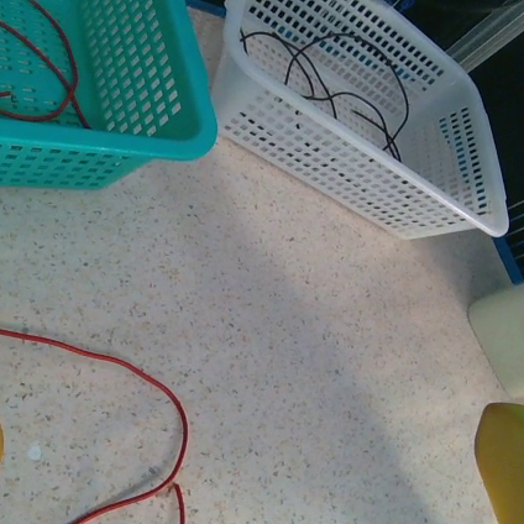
In this image, the white basket seen at (380, 187) sits on the gripper's right.
With respect to the gripper tips, the lateral displacement of the teal basket seen at (119, 8) is 3.7 inches left.
Counting only the direction the gripper points, the white basket seen at (380, 187) is ahead of the jaw tips by 14.6 inches.
